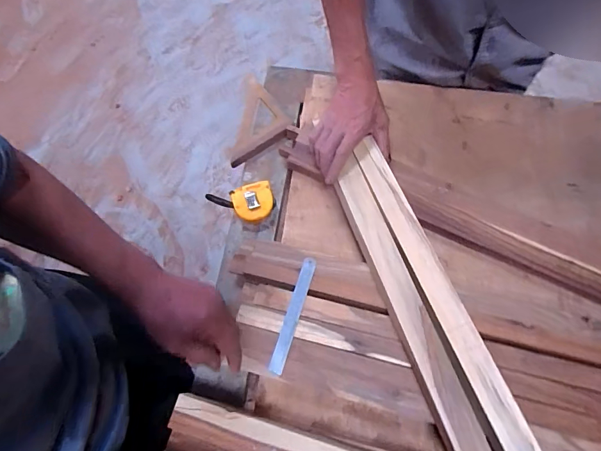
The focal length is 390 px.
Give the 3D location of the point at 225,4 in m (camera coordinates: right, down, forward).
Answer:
(-0.338, -0.999, 1.776)

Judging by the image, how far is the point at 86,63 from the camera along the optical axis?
5.624ft

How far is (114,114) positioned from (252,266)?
1.327m

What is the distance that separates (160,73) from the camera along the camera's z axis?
165.4 centimetres

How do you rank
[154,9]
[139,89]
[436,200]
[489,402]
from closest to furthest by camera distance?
[489,402]
[436,200]
[139,89]
[154,9]

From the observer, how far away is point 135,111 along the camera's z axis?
1.608m

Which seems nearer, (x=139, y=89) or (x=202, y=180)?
(x=202, y=180)

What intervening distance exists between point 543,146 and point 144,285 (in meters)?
0.680

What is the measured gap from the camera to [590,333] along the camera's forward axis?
55.1 cm

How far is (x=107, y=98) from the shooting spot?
164.9 centimetres

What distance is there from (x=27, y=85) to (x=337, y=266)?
184.7cm

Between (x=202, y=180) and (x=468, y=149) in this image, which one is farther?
(x=202, y=180)

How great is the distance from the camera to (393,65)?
28.67 inches

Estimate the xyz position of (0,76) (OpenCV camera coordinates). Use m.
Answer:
(-1.345, -0.669, 1.766)

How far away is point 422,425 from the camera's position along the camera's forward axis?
540mm

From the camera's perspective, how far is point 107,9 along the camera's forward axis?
1.810 metres

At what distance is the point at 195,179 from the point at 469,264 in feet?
3.631

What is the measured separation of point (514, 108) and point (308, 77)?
15.28 inches

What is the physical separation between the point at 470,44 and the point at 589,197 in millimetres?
317

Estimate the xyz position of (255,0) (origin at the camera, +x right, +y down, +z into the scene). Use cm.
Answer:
(-20.3, -102.5, 179.2)

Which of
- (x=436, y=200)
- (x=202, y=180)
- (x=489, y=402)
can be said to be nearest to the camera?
(x=489, y=402)

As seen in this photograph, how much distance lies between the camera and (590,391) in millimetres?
521

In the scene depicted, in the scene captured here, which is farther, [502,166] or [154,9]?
[154,9]
